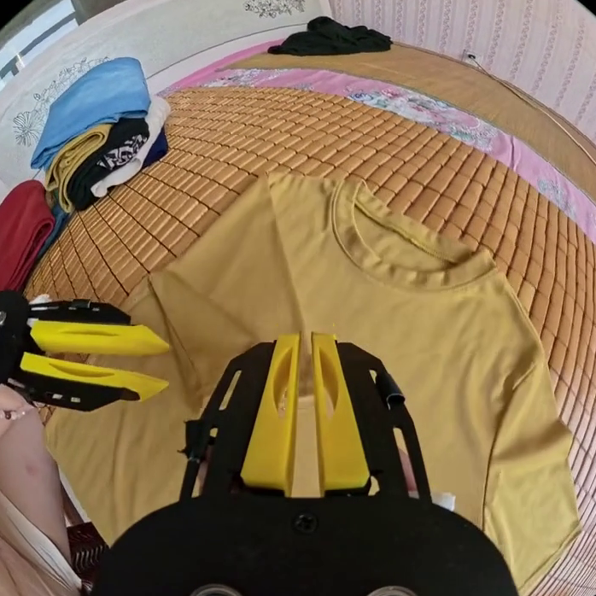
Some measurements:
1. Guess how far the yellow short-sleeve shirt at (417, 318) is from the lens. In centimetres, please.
22.2 cm
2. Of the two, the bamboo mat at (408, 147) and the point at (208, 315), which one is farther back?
the bamboo mat at (408, 147)
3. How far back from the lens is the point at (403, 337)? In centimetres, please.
21.6 cm
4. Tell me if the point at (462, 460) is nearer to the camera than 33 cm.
yes
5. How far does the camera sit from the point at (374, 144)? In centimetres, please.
35.0 cm
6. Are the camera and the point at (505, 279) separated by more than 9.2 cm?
yes
